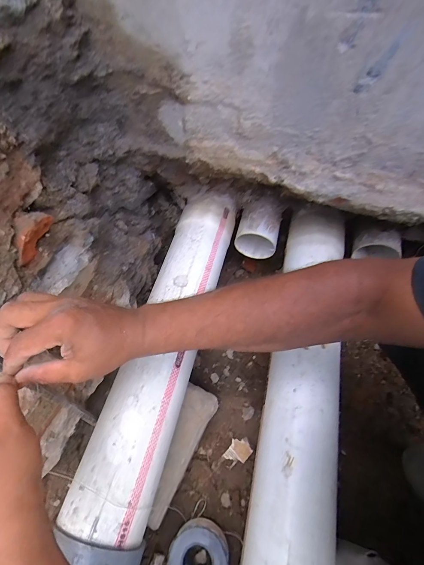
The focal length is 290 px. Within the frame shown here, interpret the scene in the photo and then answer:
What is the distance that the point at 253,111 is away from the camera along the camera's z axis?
39.9 centimetres

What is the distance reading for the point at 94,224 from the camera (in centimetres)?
47.7

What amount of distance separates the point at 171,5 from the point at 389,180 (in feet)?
1.192

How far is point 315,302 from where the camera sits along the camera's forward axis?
0.271 meters

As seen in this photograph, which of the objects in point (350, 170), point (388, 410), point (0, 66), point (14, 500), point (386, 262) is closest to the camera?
point (14, 500)

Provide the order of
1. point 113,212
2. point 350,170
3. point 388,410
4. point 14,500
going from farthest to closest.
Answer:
point 388,410, point 113,212, point 350,170, point 14,500

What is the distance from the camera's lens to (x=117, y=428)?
0.394 meters

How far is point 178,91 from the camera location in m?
0.400

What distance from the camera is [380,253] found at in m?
0.593

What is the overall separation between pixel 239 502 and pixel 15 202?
0.562 meters

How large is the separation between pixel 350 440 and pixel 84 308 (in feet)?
2.032

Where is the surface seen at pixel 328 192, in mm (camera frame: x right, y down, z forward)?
(182, -141, 459)

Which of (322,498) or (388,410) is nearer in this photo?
(322,498)

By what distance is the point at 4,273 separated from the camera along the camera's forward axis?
0.335 m

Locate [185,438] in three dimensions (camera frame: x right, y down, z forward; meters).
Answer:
(-0.045, 0.261, 0.491)

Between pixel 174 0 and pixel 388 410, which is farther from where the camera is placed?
pixel 388 410

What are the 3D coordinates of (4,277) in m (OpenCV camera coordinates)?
(-0.235, -0.005, 0.332)

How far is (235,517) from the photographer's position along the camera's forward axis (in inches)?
18.94

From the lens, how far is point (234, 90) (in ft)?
1.257

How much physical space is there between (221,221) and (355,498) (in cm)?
58.4

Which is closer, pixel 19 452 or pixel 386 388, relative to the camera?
pixel 19 452

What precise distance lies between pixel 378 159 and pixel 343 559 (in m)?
0.585

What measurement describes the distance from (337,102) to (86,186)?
14.70 inches
